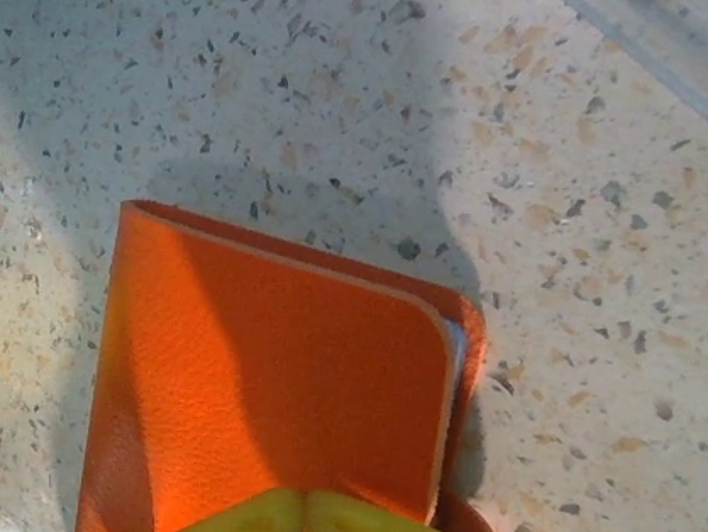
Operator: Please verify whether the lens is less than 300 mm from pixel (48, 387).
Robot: Yes
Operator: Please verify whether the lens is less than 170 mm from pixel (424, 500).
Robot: Yes
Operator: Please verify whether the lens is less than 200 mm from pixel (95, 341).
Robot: Yes
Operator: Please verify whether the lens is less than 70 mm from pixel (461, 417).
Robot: No
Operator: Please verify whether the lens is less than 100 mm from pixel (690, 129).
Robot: Yes
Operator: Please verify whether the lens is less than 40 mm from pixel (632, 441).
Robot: No
